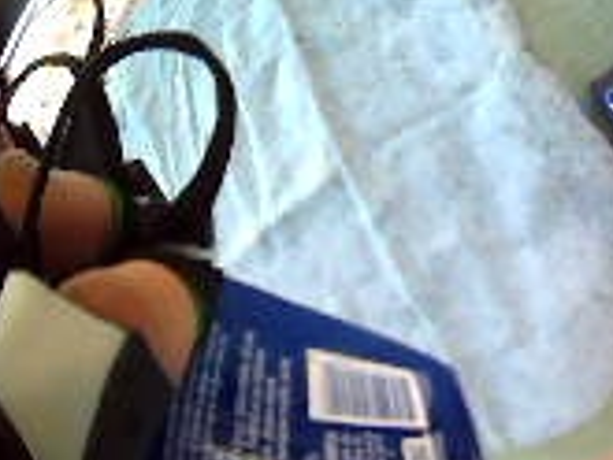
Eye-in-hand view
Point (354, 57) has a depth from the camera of 17.0 cm.
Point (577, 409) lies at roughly 10.0 cm from the camera.
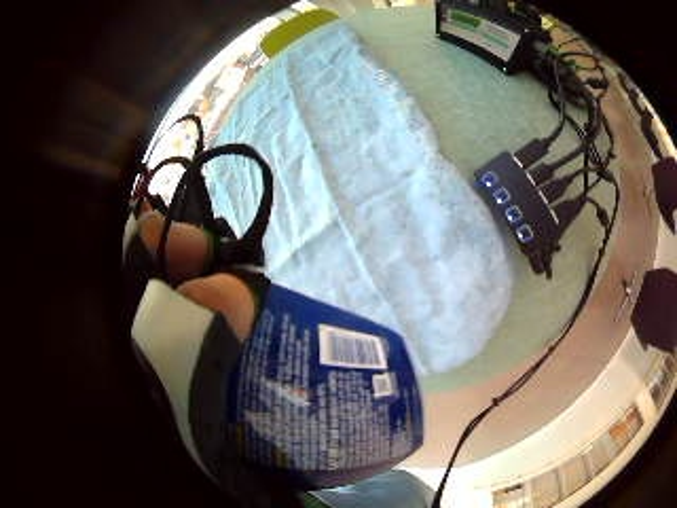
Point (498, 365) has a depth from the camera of 18.2 cm.
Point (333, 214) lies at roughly 18.1 cm from the camera.
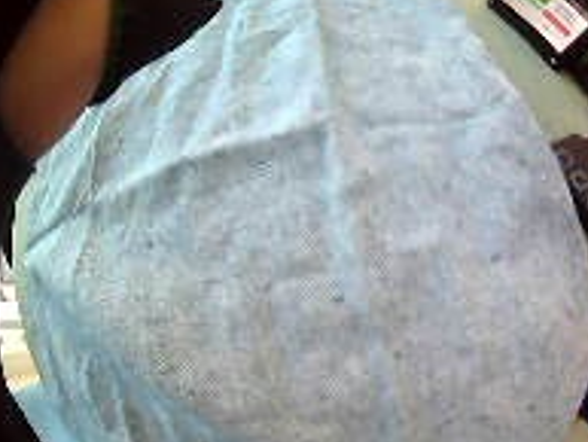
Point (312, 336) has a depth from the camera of 10.0 cm.
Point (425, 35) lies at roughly 14.0 cm from the camera.
